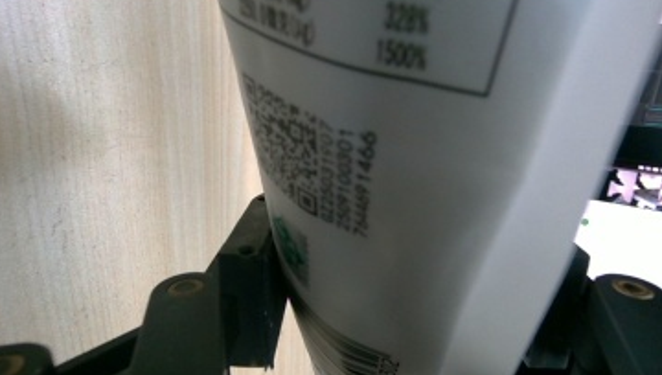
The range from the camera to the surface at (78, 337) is 15.5 cm.
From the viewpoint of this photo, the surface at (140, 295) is 17.6 cm away.
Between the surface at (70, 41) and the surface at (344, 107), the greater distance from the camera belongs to the surface at (70, 41).
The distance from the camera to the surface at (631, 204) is 98.5 cm.
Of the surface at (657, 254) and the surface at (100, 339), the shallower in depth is the surface at (100, 339).
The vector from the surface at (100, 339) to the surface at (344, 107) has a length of 16.4 cm.
